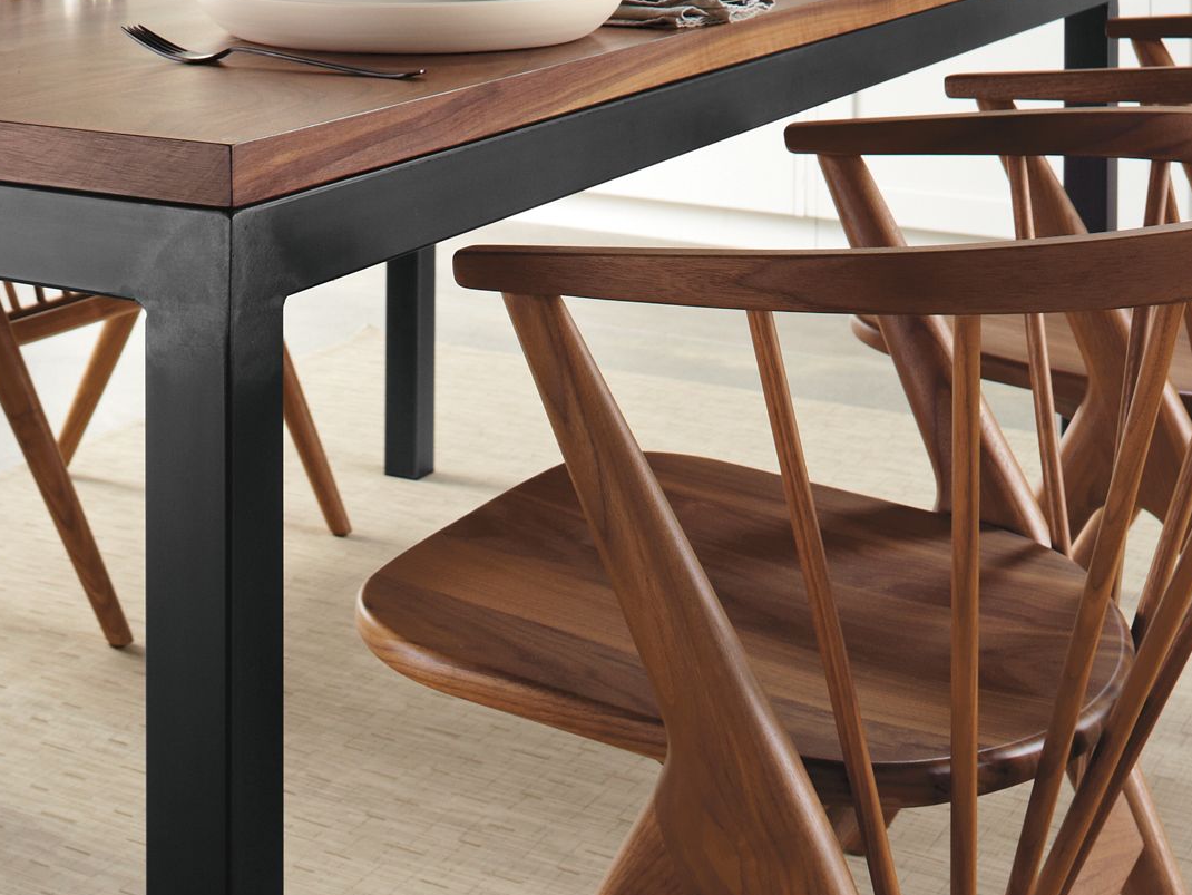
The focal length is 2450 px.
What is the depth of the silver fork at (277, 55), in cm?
163.4
